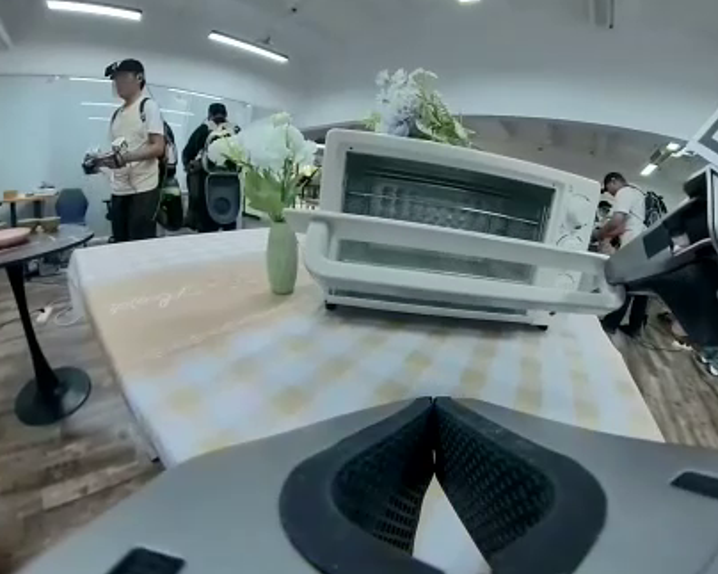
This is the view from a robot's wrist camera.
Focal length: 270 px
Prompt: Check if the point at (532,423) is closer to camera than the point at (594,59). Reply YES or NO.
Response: YES.

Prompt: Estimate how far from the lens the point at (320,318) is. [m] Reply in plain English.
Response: Estimated at 0.44 meters.

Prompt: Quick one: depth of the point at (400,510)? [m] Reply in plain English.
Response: It's 0.08 meters away.

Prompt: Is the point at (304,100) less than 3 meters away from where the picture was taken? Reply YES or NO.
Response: NO.

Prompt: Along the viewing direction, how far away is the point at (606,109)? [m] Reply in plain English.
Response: The point at (606,109) sits about 1.89 meters away.

